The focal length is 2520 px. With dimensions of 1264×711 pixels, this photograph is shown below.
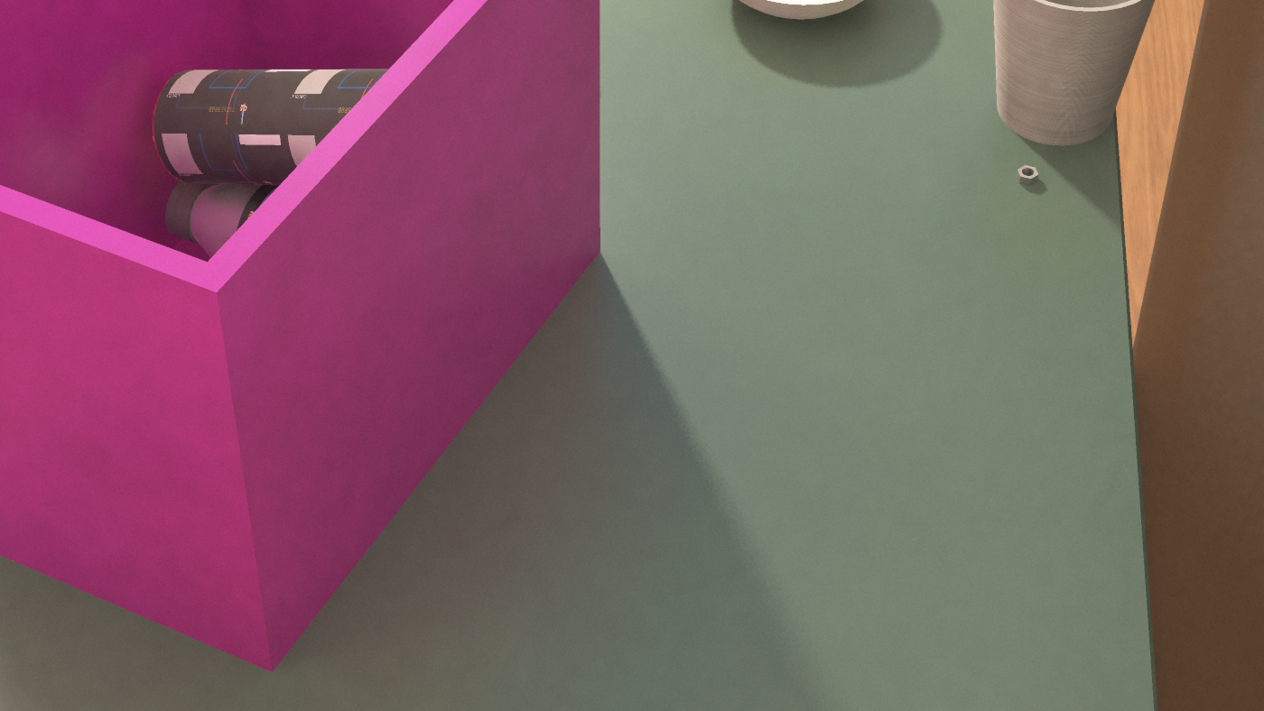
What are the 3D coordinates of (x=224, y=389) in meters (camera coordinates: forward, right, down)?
(0.951, -0.154, 0.013)

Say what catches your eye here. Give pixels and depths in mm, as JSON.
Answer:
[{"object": "nut", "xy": [1027, 175], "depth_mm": 1304}]

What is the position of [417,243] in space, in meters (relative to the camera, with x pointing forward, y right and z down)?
(1.058, -0.090, -0.047)

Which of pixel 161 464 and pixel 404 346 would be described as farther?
pixel 404 346

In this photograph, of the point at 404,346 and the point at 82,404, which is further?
the point at 404,346

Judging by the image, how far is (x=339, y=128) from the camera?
3.218 feet

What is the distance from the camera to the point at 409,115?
1.010 metres

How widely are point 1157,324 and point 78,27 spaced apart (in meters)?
1.144

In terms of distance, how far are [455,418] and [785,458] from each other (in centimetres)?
15.3

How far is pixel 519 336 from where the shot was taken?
1.198m

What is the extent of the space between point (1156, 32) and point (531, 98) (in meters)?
1.519

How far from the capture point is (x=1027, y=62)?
1.285m

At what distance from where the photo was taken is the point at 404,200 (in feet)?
3.388

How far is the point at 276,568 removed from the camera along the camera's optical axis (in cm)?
103.8

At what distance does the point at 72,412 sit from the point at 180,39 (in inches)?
9.96

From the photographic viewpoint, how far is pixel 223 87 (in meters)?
1.151

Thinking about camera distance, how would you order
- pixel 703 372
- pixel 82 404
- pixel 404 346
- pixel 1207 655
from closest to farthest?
pixel 82 404
pixel 404 346
pixel 703 372
pixel 1207 655

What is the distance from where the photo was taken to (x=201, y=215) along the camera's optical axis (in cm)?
118.9
